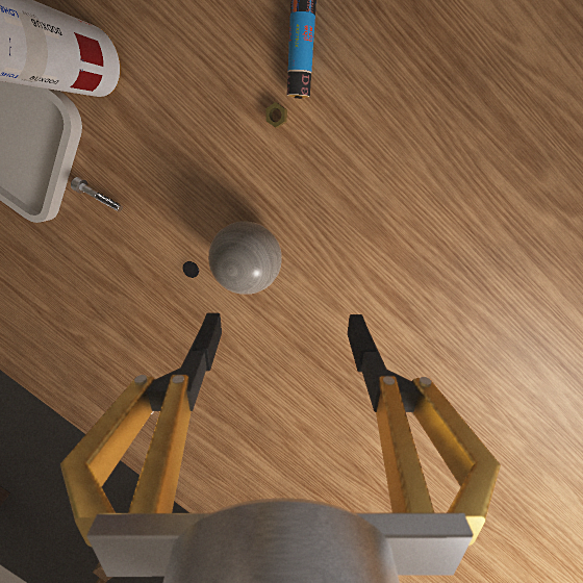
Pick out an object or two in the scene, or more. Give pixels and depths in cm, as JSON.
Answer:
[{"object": "battery", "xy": [301, 48], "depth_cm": 23.9}, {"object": "can", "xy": [55, 50], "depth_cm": 22.7}, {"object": "ball", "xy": [245, 257], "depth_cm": 26.8}, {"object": "tray", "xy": [35, 148], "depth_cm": 33.7}, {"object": "bolt", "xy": [85, 188], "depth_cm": 33.4}, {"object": "nut", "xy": [270, 112], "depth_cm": 27.1}]

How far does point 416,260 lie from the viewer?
0.301m

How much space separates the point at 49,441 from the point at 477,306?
247.2 cm

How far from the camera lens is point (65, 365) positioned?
1.554 feet

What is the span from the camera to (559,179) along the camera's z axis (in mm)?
251

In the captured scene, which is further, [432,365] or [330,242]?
[432,365]

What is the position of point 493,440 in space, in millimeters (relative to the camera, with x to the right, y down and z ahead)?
(225, 166, 363)

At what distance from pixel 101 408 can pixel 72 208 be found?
0.305m

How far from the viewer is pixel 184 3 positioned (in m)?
0.259

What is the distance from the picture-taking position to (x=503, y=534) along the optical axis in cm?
41.8

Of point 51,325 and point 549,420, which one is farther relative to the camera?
point 51,325

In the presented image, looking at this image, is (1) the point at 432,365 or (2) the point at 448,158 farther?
(1) the point at 432,365

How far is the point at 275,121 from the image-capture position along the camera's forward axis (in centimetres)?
27.9

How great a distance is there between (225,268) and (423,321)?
7.81 inches

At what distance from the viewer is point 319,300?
0.340 m

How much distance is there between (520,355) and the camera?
1.037 ft

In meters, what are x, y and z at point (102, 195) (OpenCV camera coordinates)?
(-0.194, -0.099, 0.336)

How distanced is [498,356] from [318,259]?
7.91 inches
